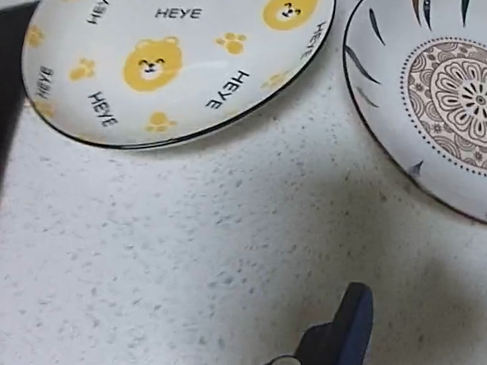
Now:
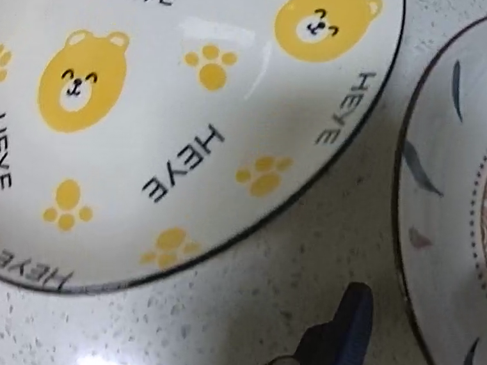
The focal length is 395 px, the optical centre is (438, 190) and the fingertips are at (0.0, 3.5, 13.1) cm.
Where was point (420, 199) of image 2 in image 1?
[365, 82]
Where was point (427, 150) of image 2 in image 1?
[363, 57]
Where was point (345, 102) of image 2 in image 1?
[312, 39]
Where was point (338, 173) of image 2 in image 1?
[313, 66]
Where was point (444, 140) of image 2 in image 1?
[374, 55]
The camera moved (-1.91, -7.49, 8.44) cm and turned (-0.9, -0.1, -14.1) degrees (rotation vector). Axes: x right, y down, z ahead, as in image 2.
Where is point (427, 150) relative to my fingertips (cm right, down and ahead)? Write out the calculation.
Same point in image 1: (363, 57)
Lens distortion: too large to triangulate
Depth ≈ 13.0 cm
Right of the camera = (x − centre x) × depth / focal length = (427 − 438) × 13.0 / 395 = -0.4 cm
Down from the camera = (y − centre y) × depth / focal length = (150 − 190) × 13.0 / 395 = -1.3 cm
From the fingertips = (right, down, depth) − fingertips = (-0.4, -1.3, 13.0) − (0.0, 3.5, 13.1) = (-0.4, -4.8, -0.1) cm
Is that point where the fingertips would close? no
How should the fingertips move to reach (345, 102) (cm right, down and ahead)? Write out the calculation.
Same point in image 1: (312, 39)
Lens distortion: too large to triangulate
Depth ≈ 11.3 cm
Right of the camera ≈ -2.8 cm
Down from the camera ≈ -2.6 cm
From the fingertips = (right, down, depth) − fingertips = (-2.8, -2.6, 11.3) − (0.0, 3.5, 13.1) = (-2.8, -6.1, -1.8) cm
Is that point where the fingertips would close? no
